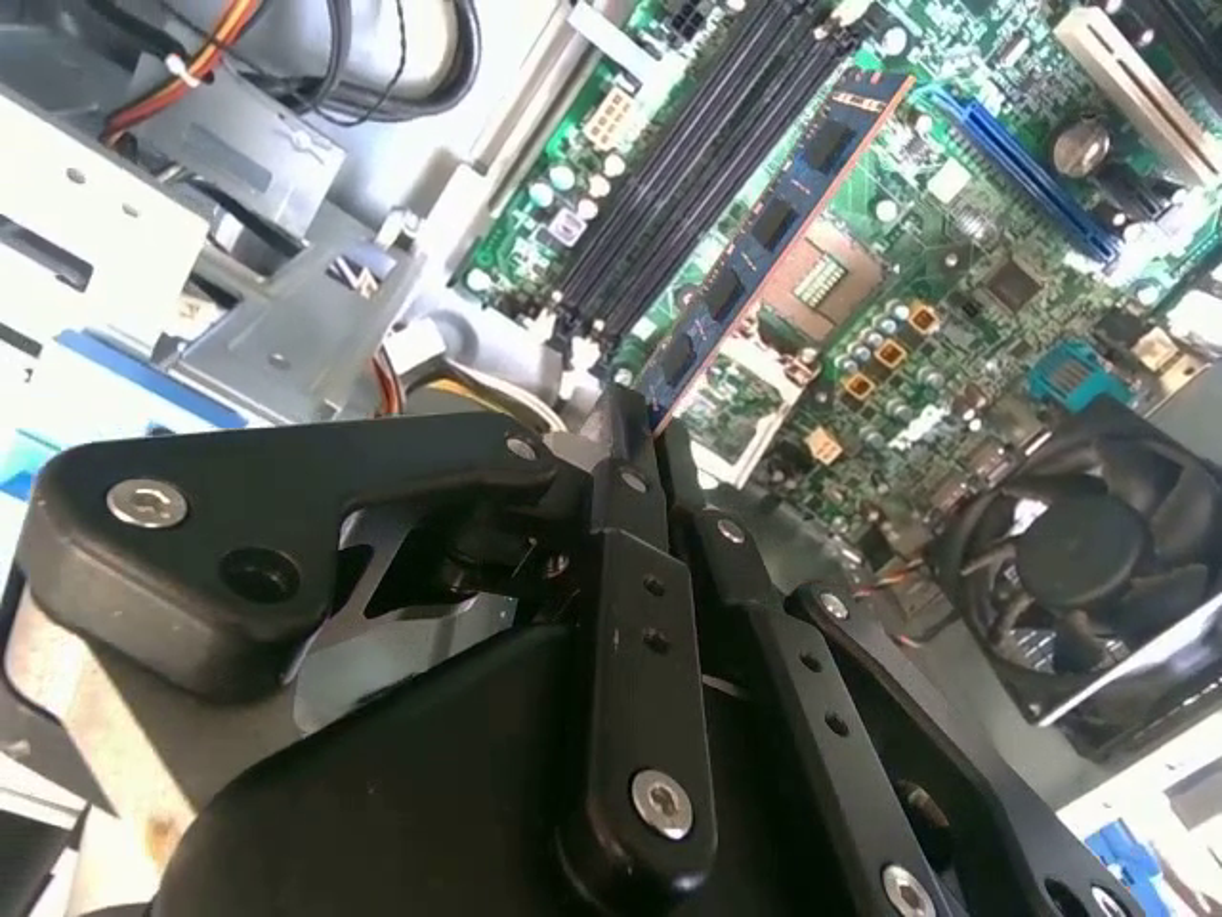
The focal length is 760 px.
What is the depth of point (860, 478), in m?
0.351
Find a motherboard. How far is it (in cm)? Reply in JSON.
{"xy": [974, 266], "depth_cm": 30.3}
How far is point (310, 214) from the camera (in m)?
0.242
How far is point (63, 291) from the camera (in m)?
0.149
